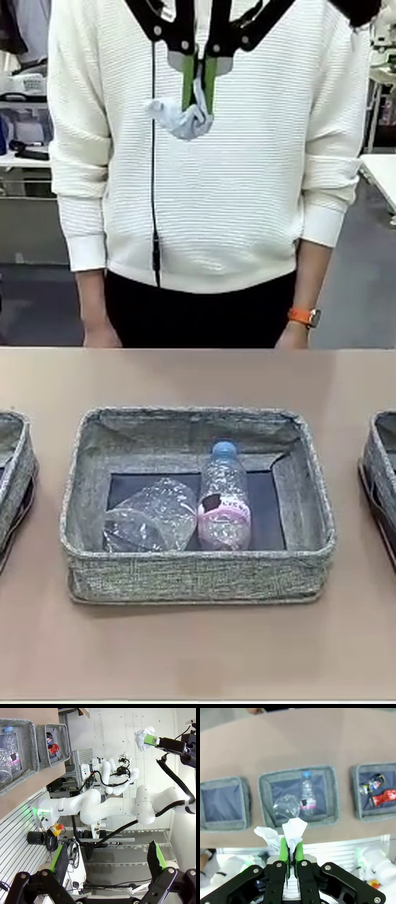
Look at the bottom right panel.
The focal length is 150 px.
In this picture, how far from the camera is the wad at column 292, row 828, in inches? 5.9 in
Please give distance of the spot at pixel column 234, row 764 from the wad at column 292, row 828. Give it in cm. 56.3 cm
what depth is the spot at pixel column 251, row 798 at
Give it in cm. 61.5 cm
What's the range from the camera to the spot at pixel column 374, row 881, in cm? 73.5 cm
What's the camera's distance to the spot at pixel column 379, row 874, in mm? 574 mm
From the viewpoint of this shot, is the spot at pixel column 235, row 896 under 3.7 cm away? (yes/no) No
